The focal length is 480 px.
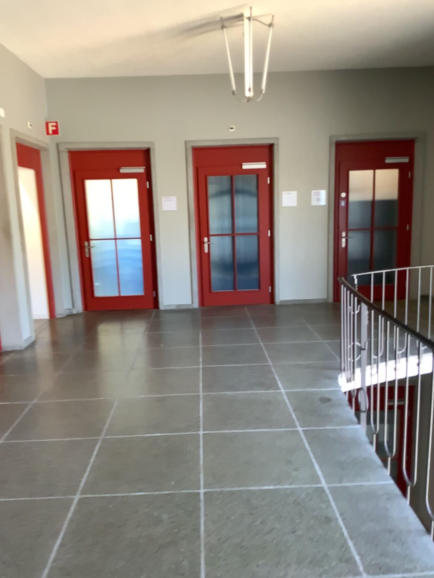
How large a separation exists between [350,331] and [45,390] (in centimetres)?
260

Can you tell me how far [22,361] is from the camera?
488cm

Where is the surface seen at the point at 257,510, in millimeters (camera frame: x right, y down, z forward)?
(214, 1169, 2439)

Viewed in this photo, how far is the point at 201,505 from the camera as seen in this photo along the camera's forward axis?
2.48m

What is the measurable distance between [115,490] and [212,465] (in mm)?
589

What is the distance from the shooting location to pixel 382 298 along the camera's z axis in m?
4.59

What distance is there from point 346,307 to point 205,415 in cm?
134

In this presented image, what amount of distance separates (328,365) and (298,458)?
168cm

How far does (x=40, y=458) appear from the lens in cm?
301

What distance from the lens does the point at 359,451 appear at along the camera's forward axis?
2973 millimetres

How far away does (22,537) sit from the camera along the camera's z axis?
2277mm

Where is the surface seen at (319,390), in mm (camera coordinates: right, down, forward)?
(846, 891, 3918)

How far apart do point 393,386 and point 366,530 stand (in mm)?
787

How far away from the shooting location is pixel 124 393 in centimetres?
402

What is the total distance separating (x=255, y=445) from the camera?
3.11m

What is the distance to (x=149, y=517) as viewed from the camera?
7.91 ft

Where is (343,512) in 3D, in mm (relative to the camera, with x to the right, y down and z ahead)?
(646, 1166, 2408)
